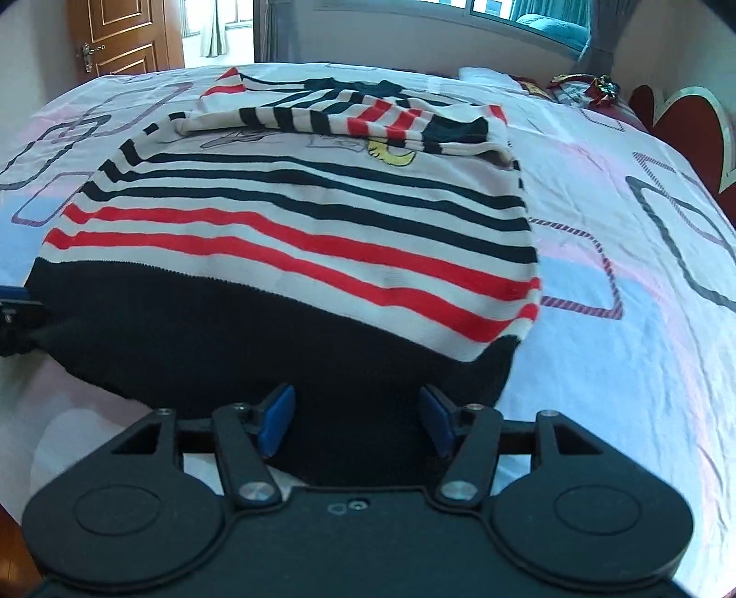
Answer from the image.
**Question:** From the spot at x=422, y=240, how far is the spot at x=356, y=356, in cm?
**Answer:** 10.5 cm

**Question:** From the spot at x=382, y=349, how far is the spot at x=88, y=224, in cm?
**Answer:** 27.7 cm

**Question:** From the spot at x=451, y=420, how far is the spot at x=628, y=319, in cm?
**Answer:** 21.3 cm

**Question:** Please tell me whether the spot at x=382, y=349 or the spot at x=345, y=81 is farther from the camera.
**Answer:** the spot at x=345, y=81

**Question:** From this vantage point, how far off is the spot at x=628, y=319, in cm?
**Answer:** 20.8 cm

